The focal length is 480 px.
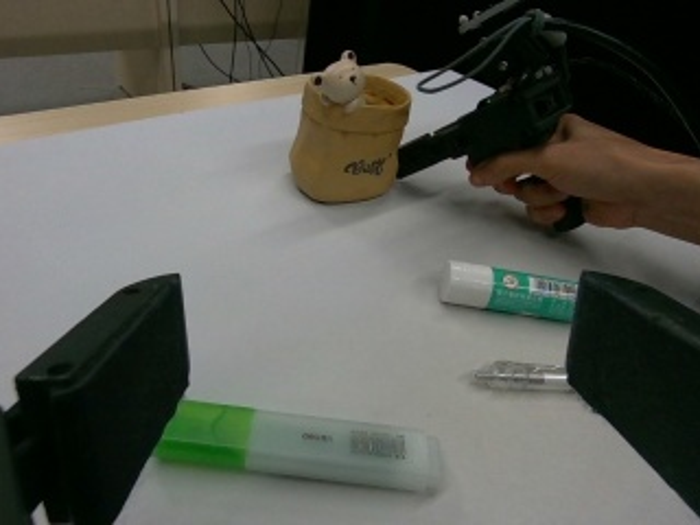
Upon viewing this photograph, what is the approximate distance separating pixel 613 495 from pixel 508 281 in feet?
0.389

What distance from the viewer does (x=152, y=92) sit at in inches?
71.51

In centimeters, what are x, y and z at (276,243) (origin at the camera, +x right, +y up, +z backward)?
(-4.9, 1.2, -31.4)

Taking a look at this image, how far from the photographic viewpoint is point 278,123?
458 mm

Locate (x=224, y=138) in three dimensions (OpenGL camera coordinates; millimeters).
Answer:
(-111, 109, -417)

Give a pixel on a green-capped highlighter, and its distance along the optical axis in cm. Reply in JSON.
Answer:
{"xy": [305, 447], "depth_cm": 19.3}

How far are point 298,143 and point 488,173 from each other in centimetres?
13.9

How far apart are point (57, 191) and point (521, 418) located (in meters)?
0.325

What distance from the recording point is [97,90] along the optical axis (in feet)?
6.723

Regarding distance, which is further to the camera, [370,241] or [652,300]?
[370,241]

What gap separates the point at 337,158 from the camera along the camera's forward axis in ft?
1.112

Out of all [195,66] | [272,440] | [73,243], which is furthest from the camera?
[195,66]

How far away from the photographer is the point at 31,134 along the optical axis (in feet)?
1.351

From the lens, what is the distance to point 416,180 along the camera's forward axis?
411mm

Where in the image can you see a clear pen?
(521, 375)

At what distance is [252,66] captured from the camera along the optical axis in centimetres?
214.7

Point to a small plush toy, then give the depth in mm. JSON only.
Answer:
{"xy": [342, 77], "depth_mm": 311}

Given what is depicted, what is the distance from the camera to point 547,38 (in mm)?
298

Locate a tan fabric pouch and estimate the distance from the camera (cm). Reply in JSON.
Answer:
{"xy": [348, 141], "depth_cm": 33.3}

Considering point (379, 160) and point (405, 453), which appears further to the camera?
point (379, 160)

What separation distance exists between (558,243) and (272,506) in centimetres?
28.6
